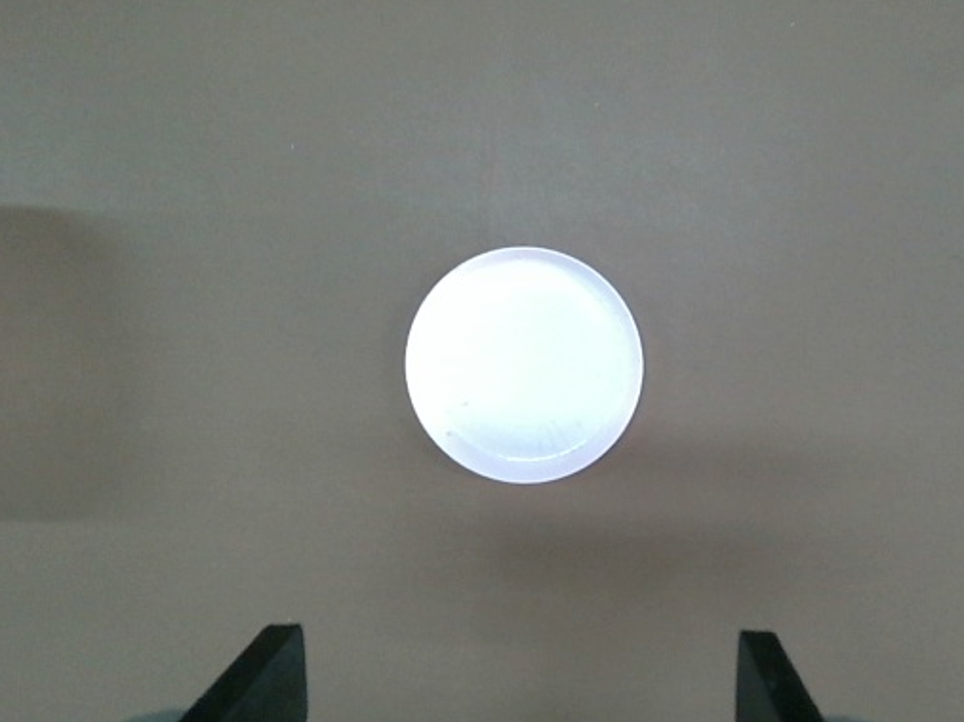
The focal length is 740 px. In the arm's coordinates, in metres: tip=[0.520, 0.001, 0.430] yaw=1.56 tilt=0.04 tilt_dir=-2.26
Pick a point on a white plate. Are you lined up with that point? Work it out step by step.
White plate: pixel (522, 347)
Where the gripper would land: (574, 406)
Gap right in the picture ~ -0.041 m
Gap up in the picture ~ 0.047 m
Picture right, in the arm's axes = (cos(yaw), sin(yaw)) = (cos(1.56), sin(1.56)) = (0.011, 1.000)
Picture up, in the arm's axes = (-sin(yaw), cos(yaw)) = (-1.000, 0.011)
Move = gap right * picture right + gap up * picture up = -0.041 * (0.011, 1.000) + 0.047 * (-1.000, 0.011) = (-0.047, -0.040) m
New position = tip + move = (0.520, 0.001) + (-0.047, -0.040) = (0.473, -0.039) m
Distance to move = sqrt((-0.047)**2 + (-0.040)**2) = 0.062 m
Lined up (within 0.02 m)? 0.062 >= 0.02, so no
